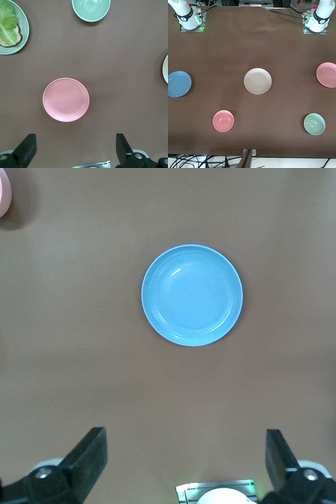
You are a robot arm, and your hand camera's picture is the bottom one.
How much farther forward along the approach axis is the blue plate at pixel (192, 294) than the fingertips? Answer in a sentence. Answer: The axial distance from the jaws to the blue plate at pixel (192, 294) is 40.0 centimeters.
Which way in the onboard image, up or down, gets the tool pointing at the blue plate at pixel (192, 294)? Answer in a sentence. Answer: To line up on the blue plate at pixel (192, 294), the camera view shows the gripper should go up.
